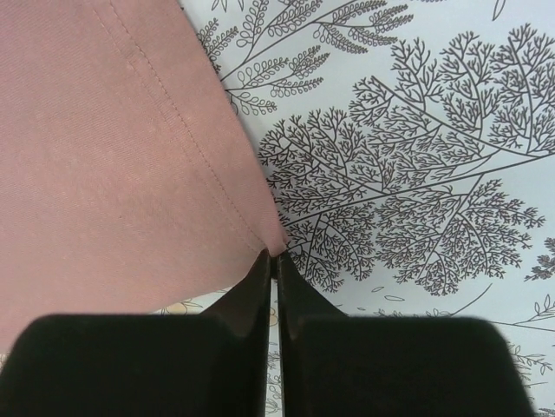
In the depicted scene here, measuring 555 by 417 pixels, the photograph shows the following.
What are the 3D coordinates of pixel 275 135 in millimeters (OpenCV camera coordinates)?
(-1, -28, 125)

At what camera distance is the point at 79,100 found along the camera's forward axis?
0.124 meters

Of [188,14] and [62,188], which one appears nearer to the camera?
[188,14]

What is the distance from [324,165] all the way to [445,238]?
2.33 inches

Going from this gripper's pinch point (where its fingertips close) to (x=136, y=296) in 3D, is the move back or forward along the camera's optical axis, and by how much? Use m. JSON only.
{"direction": "forward", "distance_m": 0.022}

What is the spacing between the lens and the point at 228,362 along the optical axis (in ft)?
0.145

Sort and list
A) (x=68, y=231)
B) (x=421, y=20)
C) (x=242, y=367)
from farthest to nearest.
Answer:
1. (x=68, y=231)
2. (x=421, y=20)
3. (x=242, y=367)

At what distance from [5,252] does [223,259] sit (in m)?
0.112

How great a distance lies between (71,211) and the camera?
15.0 cm

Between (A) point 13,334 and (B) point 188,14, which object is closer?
(B) point 188,14

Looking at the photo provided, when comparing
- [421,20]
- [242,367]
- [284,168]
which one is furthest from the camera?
[284,168]

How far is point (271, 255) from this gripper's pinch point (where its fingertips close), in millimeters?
2

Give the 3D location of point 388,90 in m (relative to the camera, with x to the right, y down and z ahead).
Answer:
(0.037, -0.040, 0.113)

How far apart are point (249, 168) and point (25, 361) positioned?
10.4 centimetres

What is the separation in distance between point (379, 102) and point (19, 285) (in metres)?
0.198

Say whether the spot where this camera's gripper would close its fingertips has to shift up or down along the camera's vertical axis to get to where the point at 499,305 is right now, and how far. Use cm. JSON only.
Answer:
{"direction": "down", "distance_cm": 2.3}

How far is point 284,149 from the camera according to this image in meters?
0.127

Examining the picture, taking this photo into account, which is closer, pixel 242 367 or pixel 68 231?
pixel 242 367

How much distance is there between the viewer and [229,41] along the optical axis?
11.0cm

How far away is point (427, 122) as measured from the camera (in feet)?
0.383

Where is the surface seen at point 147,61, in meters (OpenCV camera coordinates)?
(-0.044, -0.051, 0.115)

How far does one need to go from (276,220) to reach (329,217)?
0.022 metres

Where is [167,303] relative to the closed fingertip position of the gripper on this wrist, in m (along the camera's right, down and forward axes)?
(-0.054, 0.027, 0.023)

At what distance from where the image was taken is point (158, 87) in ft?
0.390

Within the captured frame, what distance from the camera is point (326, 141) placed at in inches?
4.88

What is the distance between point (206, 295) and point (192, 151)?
0.245 feet

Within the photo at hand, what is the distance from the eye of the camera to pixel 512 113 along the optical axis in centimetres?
11.2
